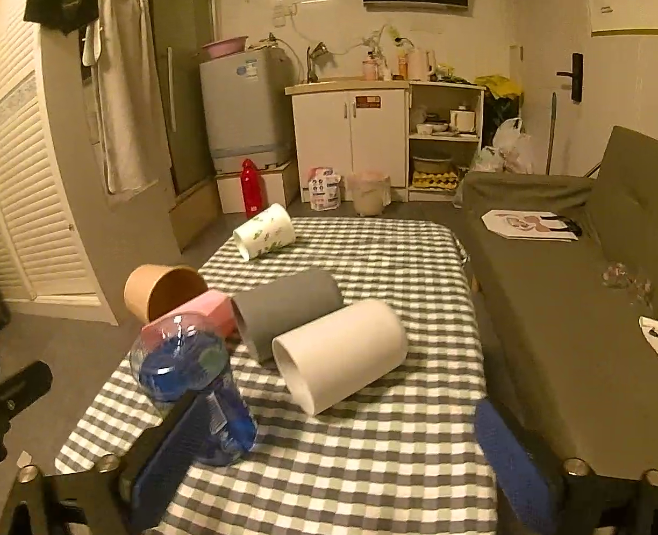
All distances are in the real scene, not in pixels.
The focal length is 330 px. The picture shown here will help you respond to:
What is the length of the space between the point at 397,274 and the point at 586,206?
3.519 ft

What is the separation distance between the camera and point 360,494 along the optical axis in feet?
0.638

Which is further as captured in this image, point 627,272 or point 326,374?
point 627,272

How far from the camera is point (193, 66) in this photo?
172.8 centimetres

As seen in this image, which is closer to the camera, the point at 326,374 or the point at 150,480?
the point at 150,480

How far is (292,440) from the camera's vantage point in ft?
0.786

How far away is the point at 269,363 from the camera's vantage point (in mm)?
320

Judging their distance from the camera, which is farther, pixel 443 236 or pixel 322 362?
pixel 443 236

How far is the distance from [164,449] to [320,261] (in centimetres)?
42.5

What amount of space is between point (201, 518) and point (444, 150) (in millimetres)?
2302

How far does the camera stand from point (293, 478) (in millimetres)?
209

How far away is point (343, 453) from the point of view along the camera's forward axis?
0.745 feet

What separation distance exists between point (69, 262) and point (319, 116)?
1604mm

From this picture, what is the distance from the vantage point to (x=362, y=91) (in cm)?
180.5

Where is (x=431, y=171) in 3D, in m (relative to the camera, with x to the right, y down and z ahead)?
(0.668, -0.645, 2.063)

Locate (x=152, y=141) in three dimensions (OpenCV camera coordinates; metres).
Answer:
(-0.855, -0.629, 1.370)

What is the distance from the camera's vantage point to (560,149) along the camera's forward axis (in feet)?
4.449

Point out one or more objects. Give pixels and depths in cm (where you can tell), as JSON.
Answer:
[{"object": "clear cup", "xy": [198, 385]}, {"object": "grey sofa", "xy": [612, 273], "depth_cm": 66.6}, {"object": "white cup", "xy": [337, 356], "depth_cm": 24.3}]
